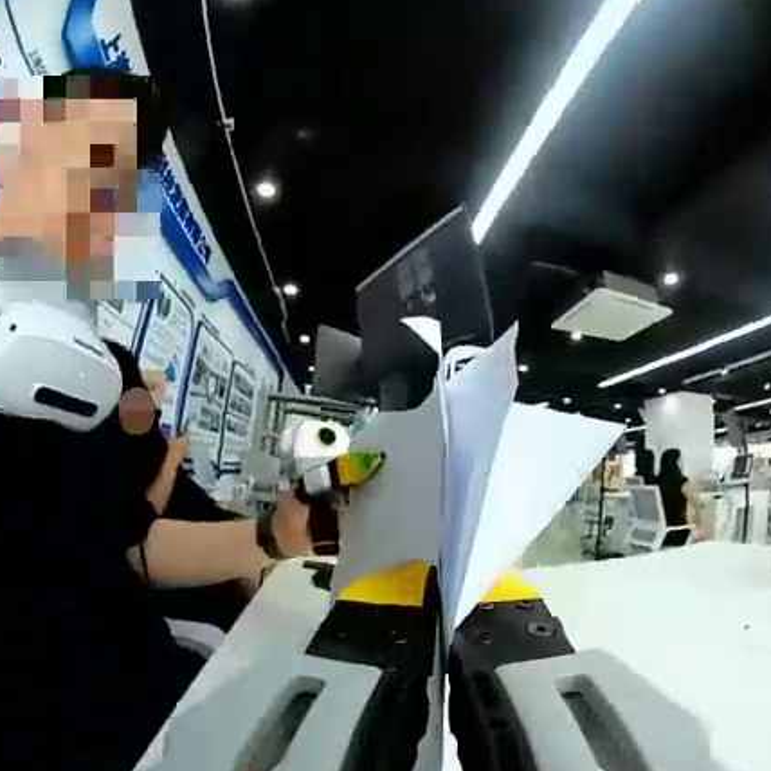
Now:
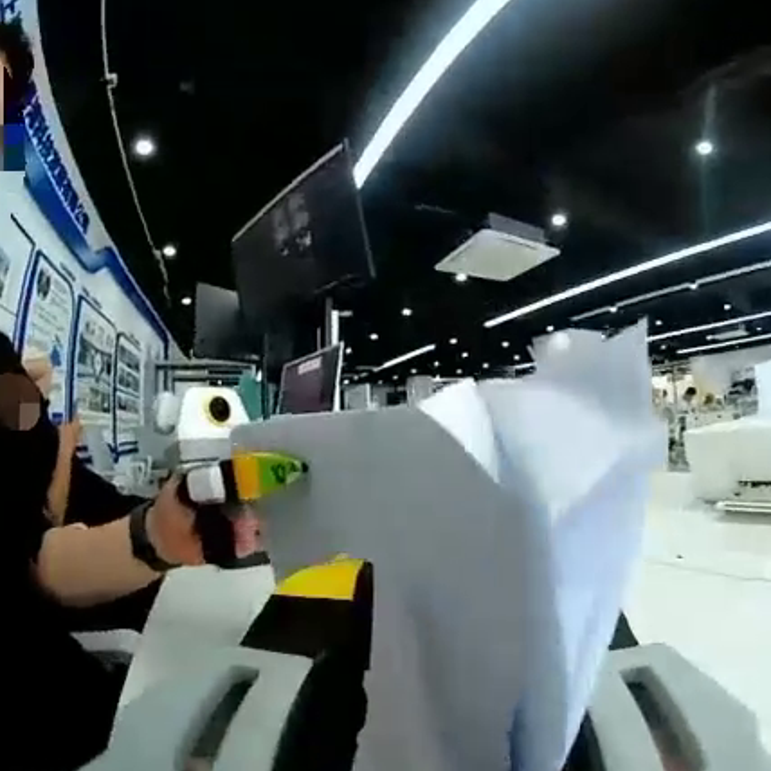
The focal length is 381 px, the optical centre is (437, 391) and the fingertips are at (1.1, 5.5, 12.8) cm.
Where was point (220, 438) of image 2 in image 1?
[324, 456]
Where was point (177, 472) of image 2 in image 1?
[290, 482]
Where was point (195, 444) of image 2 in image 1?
[304, 461]
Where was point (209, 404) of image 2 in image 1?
[318, 433]
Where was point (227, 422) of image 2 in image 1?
[332, 446]
